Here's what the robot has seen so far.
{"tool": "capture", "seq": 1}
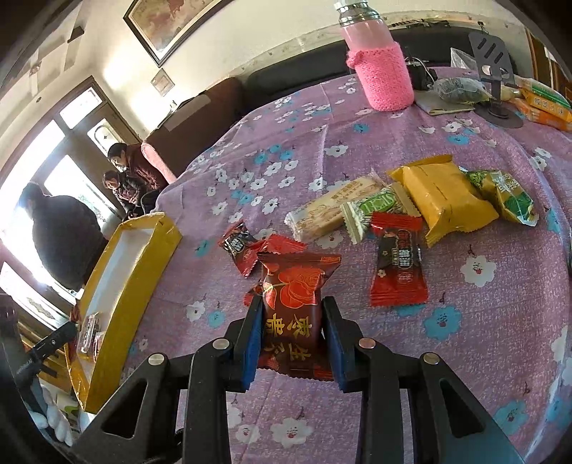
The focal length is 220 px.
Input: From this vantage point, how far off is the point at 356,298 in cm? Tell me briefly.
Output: Roughly 13.4 cm.
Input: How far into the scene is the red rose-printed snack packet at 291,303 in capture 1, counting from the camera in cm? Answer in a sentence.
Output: It's roughly 10.5 cm from the lens.
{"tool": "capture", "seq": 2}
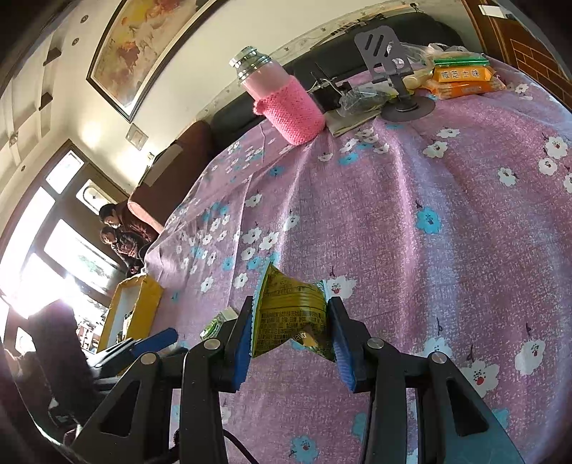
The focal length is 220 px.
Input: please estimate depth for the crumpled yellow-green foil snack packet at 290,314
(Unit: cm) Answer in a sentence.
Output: It's roughly 10.1 cm from the lens.
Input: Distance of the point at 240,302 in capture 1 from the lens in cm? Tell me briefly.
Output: 17.5 cm, roughly.
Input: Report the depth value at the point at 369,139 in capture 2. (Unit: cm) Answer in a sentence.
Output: I'd say 23.0 cm.
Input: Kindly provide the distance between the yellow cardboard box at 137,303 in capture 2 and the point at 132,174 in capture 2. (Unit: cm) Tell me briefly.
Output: About 312.4 cm, straight-line.
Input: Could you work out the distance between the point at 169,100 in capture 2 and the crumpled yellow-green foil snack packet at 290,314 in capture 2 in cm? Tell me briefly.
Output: 223.5 cm or so.
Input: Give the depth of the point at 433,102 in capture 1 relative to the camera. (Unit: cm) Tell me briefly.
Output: Estimated at 21.7 cm.
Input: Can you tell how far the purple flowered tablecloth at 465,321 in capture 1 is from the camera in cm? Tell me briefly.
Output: Around 9.1 cm.
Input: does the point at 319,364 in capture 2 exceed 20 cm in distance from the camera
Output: No.
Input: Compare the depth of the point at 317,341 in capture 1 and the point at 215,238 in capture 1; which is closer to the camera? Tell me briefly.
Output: Going with the point at 317,341 in capture 1.
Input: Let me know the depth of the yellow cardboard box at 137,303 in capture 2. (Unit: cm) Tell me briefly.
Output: 29.6 cm or so.
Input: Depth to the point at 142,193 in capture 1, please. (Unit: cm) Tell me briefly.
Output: Approximately 199.8 cm.
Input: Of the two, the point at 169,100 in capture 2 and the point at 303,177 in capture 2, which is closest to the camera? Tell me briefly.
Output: The point at 303,177 in capture 2, it seems.
